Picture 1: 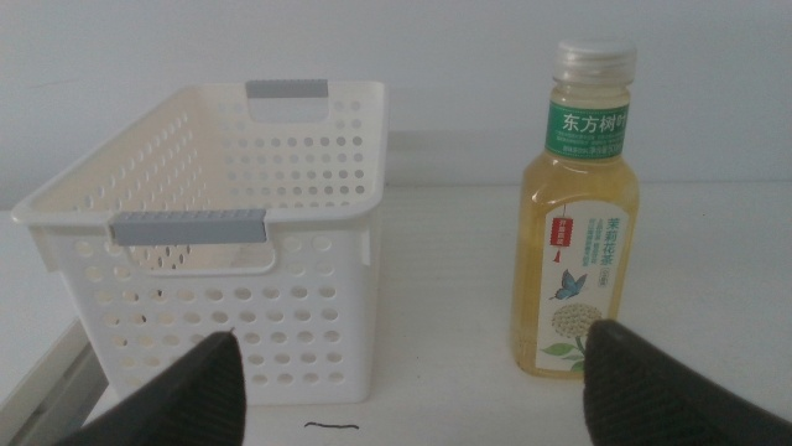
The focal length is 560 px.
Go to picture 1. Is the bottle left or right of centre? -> right
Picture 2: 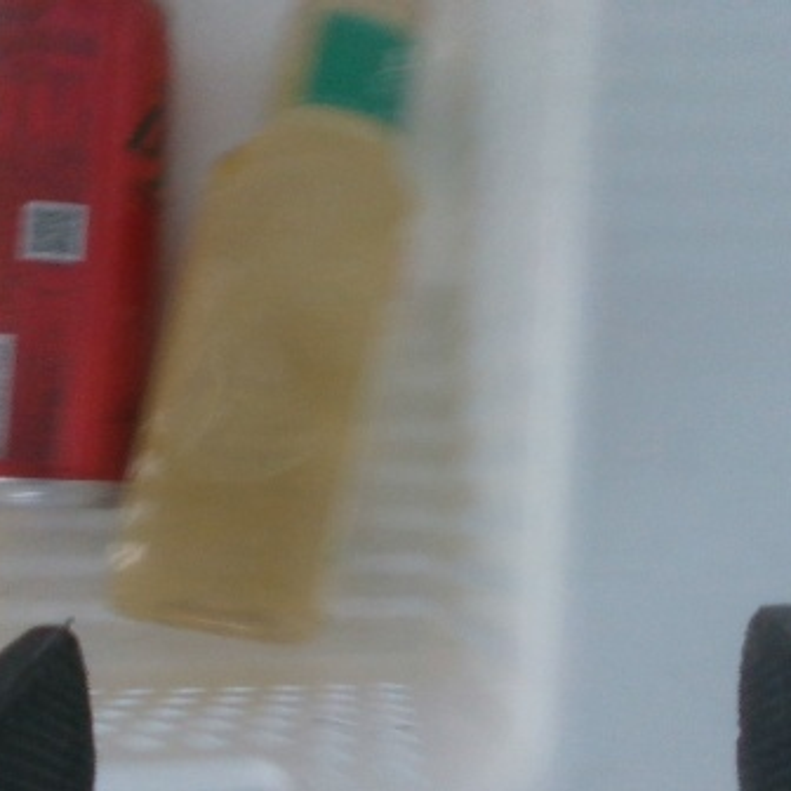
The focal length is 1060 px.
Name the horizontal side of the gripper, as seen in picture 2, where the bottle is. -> left
